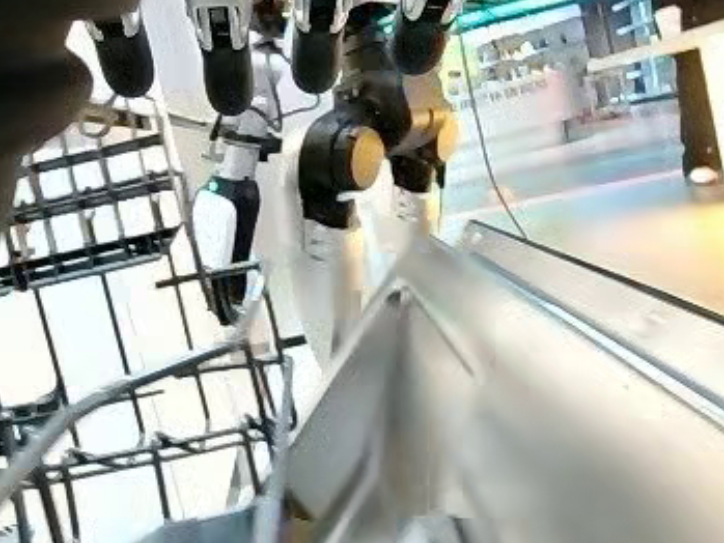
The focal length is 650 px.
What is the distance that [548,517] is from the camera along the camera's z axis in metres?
0.246

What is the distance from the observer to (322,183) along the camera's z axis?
56.1cm

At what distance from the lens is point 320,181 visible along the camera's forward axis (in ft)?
1.842

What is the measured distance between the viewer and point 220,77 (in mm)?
197

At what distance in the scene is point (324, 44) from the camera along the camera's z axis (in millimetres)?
190
